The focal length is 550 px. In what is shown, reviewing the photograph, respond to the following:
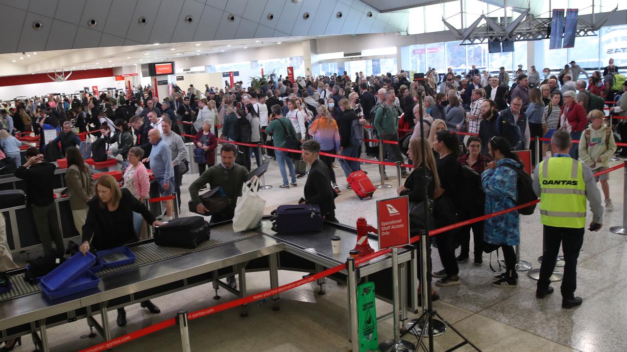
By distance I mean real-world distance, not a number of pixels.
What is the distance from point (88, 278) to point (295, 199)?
5.91m

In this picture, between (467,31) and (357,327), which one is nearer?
(357,327)

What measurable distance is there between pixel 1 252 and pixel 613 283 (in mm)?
6165

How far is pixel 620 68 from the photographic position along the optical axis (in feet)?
74.5

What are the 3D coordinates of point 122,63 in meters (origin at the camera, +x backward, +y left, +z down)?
(-43.41, 15.17, -8.98)

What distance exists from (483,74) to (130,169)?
1562 cm

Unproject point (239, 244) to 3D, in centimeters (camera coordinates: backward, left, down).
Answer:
(-492, 67, 62)

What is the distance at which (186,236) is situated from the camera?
485 centimetres

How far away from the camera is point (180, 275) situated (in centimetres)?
426

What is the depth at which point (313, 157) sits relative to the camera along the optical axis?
18.7 ft

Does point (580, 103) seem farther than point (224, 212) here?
Yes

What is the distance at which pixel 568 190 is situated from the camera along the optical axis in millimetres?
4789

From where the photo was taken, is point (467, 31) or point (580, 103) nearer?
point (580, 103)

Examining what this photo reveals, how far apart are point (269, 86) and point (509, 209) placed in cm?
1730

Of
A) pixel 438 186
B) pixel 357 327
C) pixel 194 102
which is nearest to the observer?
pixel 357 327

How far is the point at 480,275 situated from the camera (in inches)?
231

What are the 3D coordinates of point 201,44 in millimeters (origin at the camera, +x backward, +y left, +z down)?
(-26766, 5489, -6474)

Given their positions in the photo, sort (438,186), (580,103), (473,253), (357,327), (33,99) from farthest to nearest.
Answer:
(33,99) → (580,103) → (473,253) → (438,186) → (357,327)

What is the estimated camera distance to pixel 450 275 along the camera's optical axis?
18.4ft

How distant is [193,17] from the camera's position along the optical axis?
896 inches

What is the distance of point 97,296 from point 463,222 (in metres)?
3.32

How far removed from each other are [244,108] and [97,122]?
7493mm

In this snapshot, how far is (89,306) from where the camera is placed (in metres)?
4.51
